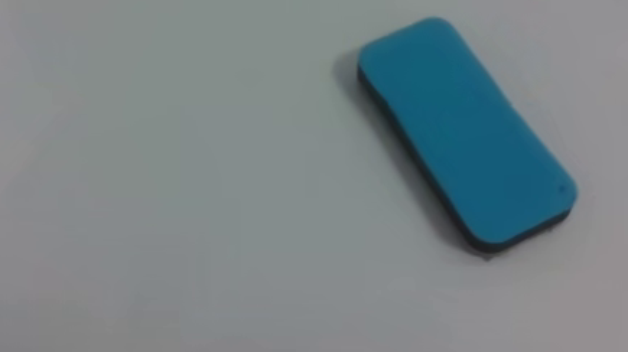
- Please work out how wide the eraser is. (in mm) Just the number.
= 47
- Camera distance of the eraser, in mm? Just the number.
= 370
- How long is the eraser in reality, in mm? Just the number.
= 104
